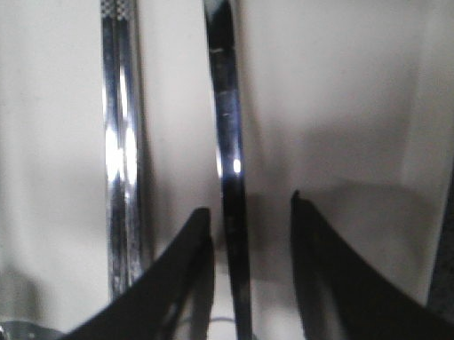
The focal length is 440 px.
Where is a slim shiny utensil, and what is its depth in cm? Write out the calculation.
Pixel: (120, 61)
Edges: (103, 106), (139, 105)
Size in the image = √((139 − 103)² + (106 − 105)²) = 36 px
Real size ≈ 1.0 cm
Distance = focal length × real size ÷ size in the image = 440 × 1.0 ÷ 36 = 12.2 cm
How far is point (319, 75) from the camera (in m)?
0.119
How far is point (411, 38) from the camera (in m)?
0.114
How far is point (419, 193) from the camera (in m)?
0.121
